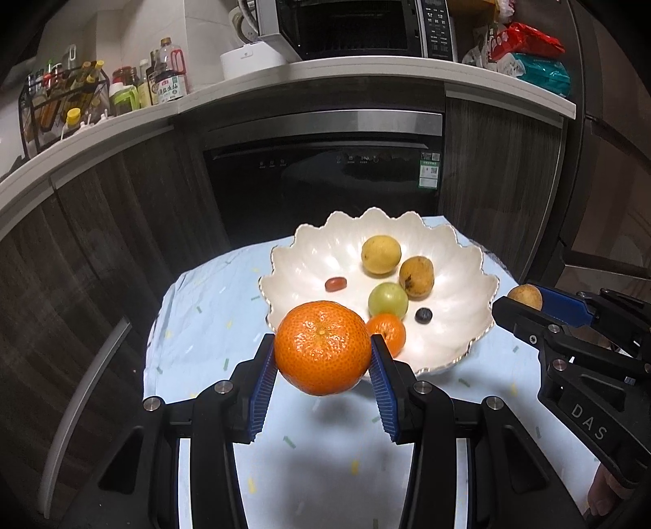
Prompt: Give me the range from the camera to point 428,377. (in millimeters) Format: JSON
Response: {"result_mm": 238}

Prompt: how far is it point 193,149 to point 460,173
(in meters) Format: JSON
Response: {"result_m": 0.662}

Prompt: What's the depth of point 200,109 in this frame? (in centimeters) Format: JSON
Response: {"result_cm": 46.1}

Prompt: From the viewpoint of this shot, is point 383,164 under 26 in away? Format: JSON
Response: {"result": true}

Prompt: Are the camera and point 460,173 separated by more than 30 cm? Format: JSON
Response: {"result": true}

